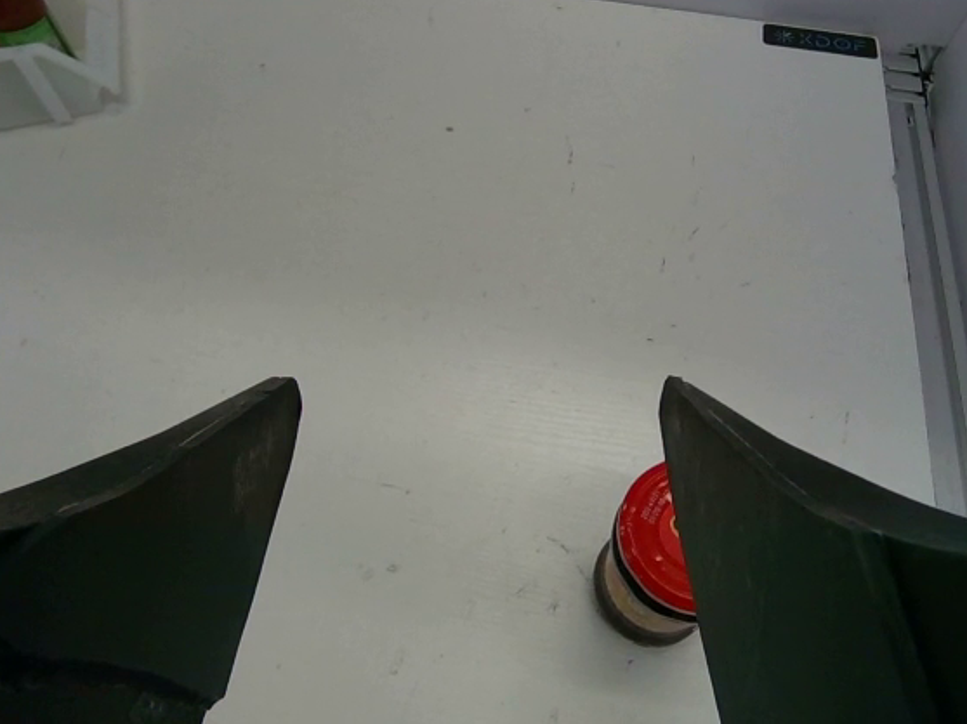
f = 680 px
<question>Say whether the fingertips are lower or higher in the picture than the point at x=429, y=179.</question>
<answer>Lower</answer>
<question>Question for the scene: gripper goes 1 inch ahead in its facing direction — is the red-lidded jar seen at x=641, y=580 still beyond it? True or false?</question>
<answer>False</answer>
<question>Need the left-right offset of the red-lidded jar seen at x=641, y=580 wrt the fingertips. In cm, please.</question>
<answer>Right: 6.3 centimetres</answer>
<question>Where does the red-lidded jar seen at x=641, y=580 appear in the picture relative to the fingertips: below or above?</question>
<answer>Below</answer>
